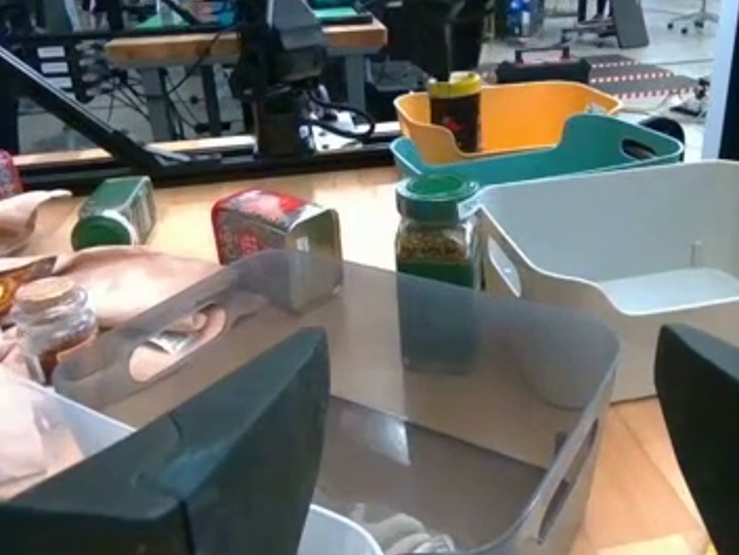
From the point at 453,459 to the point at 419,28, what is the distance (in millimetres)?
350

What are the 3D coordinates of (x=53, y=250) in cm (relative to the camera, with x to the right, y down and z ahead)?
(-27.5, -2.5, 61.8)

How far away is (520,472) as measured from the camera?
31.3 centimetres

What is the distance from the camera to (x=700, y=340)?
93 mm

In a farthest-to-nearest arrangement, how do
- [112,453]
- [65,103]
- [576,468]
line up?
1. [65,103]
2. [576,468]
3. [112,453]

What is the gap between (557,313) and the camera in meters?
0.278

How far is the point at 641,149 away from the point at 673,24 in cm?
391.2

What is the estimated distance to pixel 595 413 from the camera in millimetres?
232

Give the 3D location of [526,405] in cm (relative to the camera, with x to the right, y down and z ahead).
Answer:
(7.3, 5.9, 31.3)

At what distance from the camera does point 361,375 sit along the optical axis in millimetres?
368

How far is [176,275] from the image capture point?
44.7cm

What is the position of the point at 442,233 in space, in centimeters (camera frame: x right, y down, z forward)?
(3.9, -2.3, 35.2)

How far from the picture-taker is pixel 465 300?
1.014 ft

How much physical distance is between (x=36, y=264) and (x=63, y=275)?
0.173 ft

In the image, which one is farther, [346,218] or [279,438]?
[346,218]

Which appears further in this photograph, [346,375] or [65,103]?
[65,103]

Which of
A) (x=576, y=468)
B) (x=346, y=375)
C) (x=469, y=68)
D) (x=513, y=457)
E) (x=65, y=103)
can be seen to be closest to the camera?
(x=576, y=468)

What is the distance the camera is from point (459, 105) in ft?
2.048

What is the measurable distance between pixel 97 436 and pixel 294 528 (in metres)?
0.188

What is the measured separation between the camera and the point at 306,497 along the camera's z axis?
0.093 m

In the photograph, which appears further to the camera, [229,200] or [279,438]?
[229,200]

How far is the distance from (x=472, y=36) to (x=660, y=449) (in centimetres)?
36.6
